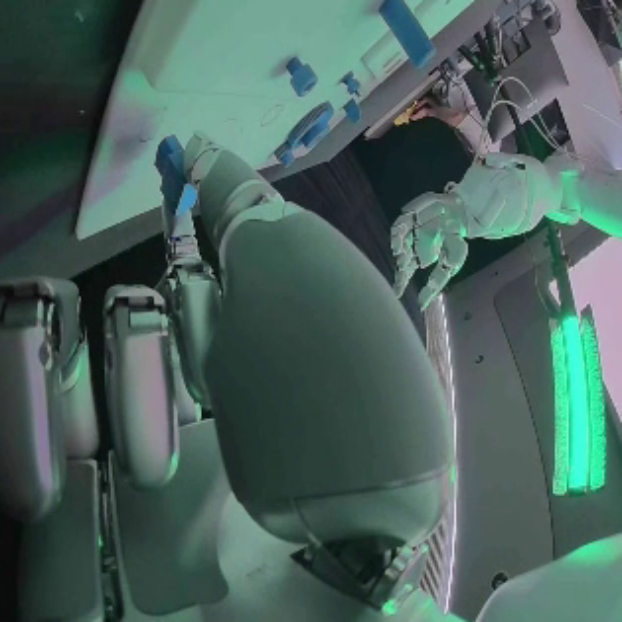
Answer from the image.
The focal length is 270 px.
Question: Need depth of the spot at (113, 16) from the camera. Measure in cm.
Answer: 4.3

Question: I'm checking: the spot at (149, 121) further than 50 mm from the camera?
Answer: yes

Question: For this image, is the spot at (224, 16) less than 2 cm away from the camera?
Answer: no

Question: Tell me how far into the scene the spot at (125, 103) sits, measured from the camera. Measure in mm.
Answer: 70

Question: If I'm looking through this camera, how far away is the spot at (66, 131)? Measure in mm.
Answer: 60

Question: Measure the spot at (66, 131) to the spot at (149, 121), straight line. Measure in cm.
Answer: 3.9

